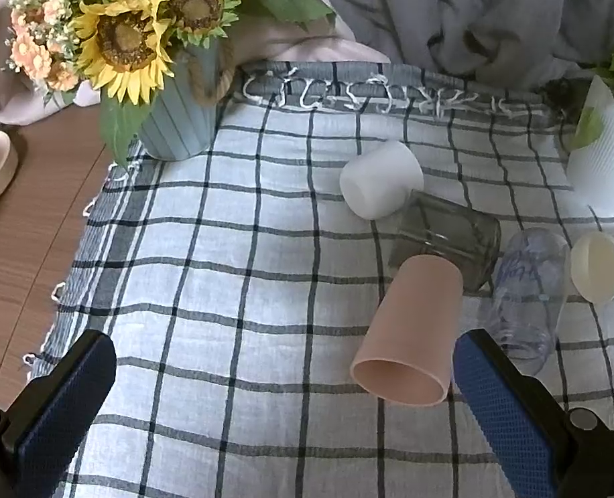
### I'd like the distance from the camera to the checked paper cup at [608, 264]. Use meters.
0.326 meters.

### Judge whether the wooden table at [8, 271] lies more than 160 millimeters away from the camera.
Yes.

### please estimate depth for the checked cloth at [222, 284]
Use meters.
Approximately 0.373 meters.

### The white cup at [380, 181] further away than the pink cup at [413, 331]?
Yes.

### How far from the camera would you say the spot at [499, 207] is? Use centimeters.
43.5 centimeters.

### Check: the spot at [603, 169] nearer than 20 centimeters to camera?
No.

